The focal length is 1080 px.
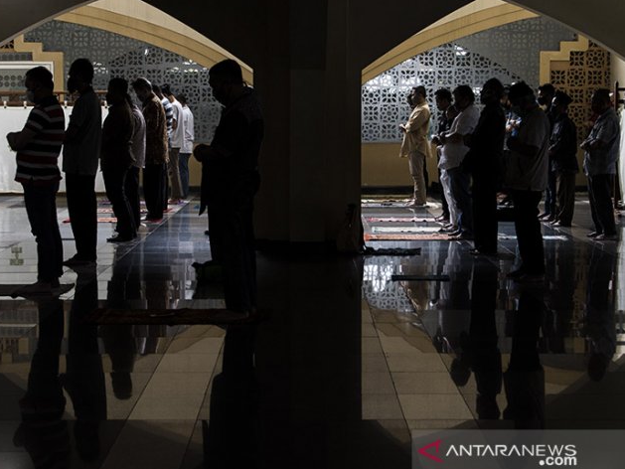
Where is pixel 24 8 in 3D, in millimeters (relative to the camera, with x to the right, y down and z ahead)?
(-3308, -2595, 12410)

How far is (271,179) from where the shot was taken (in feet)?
32.1

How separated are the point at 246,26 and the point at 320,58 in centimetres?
92

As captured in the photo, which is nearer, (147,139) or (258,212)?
(258,212)

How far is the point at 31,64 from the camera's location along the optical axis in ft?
58.4

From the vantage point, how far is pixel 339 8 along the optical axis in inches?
377

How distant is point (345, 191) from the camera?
385 inches

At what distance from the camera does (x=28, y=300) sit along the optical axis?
713 centimetres

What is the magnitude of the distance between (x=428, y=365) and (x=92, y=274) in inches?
144

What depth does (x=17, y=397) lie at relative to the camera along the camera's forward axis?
4.77 m

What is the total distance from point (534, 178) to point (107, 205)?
813 cm

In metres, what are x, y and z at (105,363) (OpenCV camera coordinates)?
(-1.04, 0.64, 5.42)

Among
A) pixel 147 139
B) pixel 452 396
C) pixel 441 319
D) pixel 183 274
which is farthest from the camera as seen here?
pixel 147 139

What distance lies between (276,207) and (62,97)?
857 cm

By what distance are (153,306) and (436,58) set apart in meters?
12.3

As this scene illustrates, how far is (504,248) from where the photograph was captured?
1000cm

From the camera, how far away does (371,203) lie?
15.5m

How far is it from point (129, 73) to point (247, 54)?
28.3 ft

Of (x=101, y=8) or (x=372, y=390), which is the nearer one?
(x=372, y=390)

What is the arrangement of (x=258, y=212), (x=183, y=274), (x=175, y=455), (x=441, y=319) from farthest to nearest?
(x=258, y=212), (x=183, y=274), (x=441, y=319), (x=175, y=455)

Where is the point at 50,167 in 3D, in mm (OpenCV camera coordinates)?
(-1735, -444, 7151)

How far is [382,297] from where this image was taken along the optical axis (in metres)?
7.39
